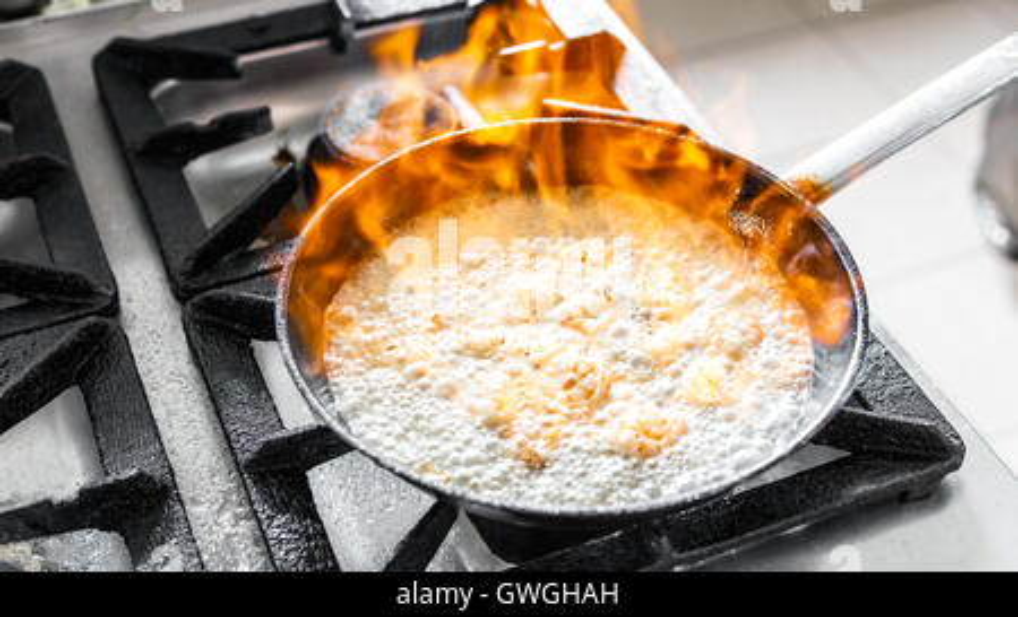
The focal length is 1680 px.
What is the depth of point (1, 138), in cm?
104.4
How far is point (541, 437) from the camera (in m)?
0.804
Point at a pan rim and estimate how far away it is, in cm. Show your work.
Location: (573, 511)
Endpoints: (279, 340), (853, 380)
Size in pixels = √((853 - 279)² + (380 - 340)²) = 575 px
Actual size ≈ 24.8 cm
Depth = focal length × actual size / size in pixels = 1680 × 24.8 / 575 = 72.5 cm
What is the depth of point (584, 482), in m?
0.788
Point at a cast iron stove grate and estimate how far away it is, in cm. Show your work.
Location: (693, 534)
Endpoints: (231, 439), (958, 466)
Size in pixels = √((958 - 231)² + (466 - 439)²) = 728 px
Actual size ≈ 35.8 cm
Depth = focal length × actual size / size in pixels = 1680 × 35.8 / 728 = 82.6 cm
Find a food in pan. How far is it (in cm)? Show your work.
Location: (571, 351)
Endpoints: (331, 342), (811, 360)
Size in pixels = √((811 - 331)² + (360 - 342)²) = 480 px
Actual size ≈ 24.2 cm
Depth = focal length × actual size / size in pixels = 1680 × 24.2 / 480 = 84.7 cm
